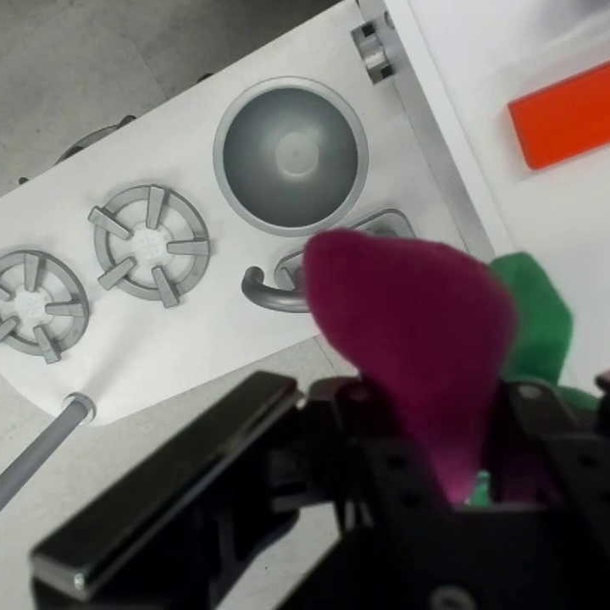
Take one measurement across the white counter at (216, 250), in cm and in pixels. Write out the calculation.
Real size ≈ 29.7 cm
Edges: (146, 114), (271, 354)
Size in pixels = sqrt((271 - 146)^2 + (354 - 114)^2) = 271 px
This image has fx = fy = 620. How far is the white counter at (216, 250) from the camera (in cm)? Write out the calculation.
Distance = focal length * real size / size in pixels = 620 * 29.7 / 271 = 67.9 cm
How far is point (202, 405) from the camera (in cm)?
128.9
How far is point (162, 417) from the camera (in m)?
1.31
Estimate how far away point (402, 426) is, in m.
0.12
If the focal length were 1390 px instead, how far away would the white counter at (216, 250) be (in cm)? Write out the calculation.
Distance = focal length * real size / size in pixels = 1390 * 29.7 / 271 = 152.3 cm
